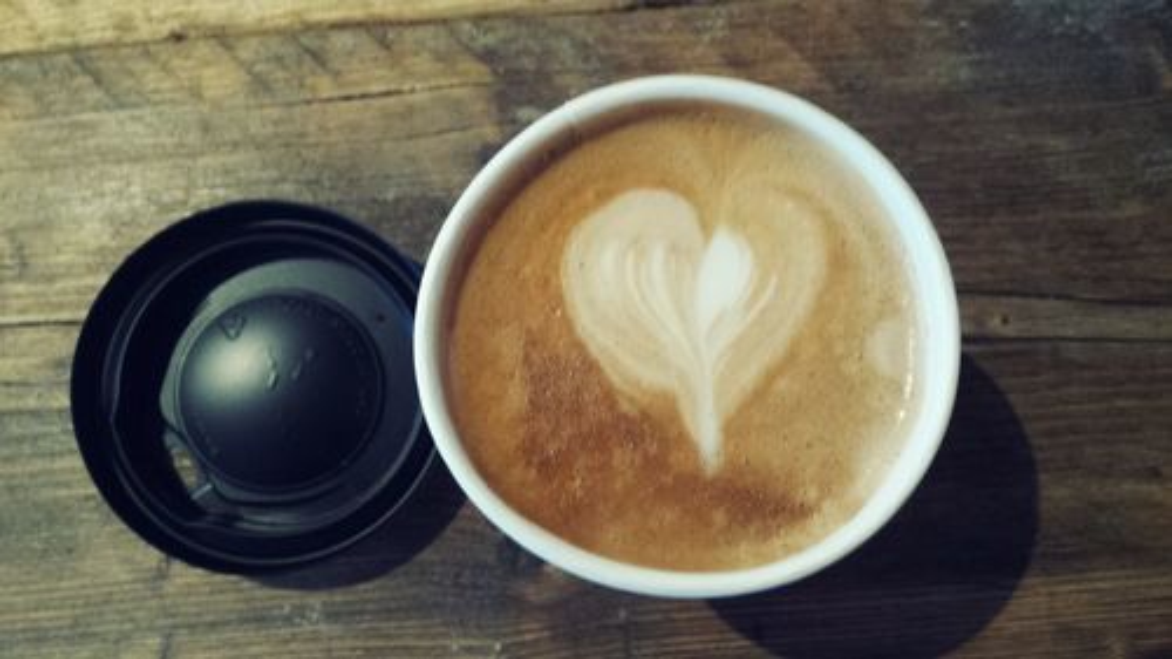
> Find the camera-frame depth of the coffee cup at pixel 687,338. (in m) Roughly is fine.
0.35 m or so.
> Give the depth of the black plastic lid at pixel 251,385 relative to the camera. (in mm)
I'd say 370 mm.
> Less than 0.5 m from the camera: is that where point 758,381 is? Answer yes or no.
yes
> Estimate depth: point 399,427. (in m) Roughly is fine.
I'd estimate 0.38 m.
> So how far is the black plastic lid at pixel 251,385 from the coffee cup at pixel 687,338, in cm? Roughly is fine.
Close to 9 cm.
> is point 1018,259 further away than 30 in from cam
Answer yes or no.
no
